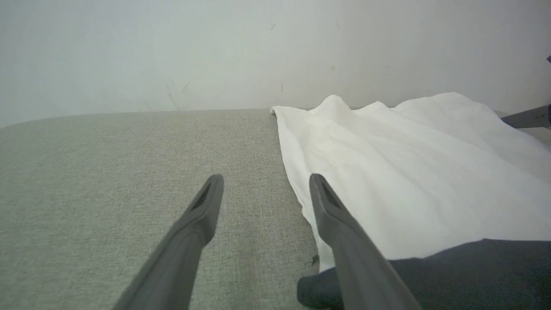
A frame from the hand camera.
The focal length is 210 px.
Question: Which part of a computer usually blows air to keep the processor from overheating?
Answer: The cooling fan

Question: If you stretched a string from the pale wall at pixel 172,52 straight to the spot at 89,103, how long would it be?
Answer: 23.7cm

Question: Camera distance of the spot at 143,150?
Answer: 23.8cm

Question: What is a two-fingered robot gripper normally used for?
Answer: Picking up and holding things

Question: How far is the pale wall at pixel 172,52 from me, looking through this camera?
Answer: 44.8cm

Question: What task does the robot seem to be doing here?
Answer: Handling a piece of white cloth

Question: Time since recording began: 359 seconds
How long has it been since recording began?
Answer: It has been 359 seconds since recording began.

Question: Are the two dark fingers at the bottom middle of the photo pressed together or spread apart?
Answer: They are spread apart, with a gap between them.

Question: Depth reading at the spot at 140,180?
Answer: 19.7cm

